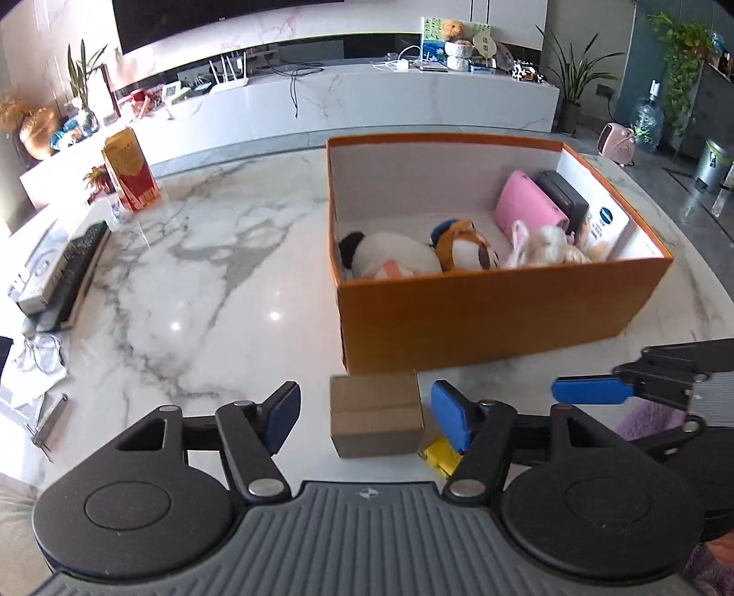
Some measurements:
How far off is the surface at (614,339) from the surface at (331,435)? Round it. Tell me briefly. About 0.31 m, straight-line.
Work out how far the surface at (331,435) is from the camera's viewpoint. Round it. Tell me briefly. 0.20 m from the camera.
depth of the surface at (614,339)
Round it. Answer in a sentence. The depth is 0.30 m.
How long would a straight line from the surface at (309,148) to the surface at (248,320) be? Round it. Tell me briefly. Somewhere around 1.38 m.
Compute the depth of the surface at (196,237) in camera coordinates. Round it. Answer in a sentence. It's roughly 0.42 m from the lens.
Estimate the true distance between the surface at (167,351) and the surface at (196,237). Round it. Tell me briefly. About 0.18 m, straight-line.
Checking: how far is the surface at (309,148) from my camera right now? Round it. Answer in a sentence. It's roughly 1.48 m from the lens.
